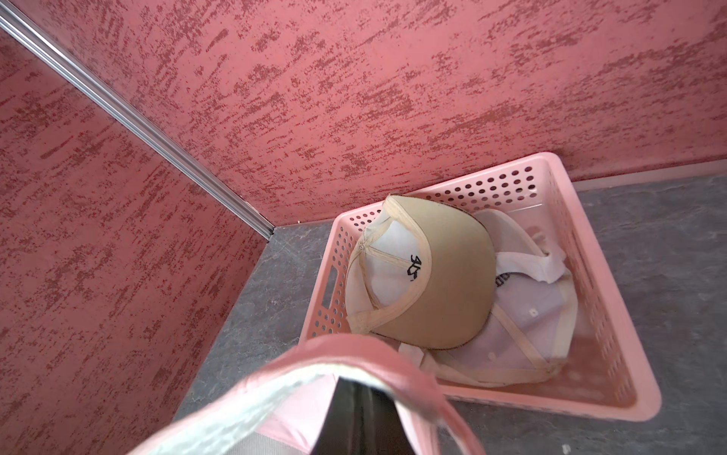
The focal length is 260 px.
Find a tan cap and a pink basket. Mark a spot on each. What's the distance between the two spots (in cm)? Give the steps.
Tan cap: pixel (440, 259), depth ≈ 34.0 cm
Pink basket: pixel (604, 386), depth ≈ 22.7 cm
Offset across the image ≈ 14.3 cm
Depth offset = 34.0 - 22.7 = 11.3 cm
Straight-line distance = √(offset across the image² + depth offset²) = √(14.3² + 11.3²) = 18.2 cm
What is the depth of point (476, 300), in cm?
31.1
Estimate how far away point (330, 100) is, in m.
0.399
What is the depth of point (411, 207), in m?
0.350
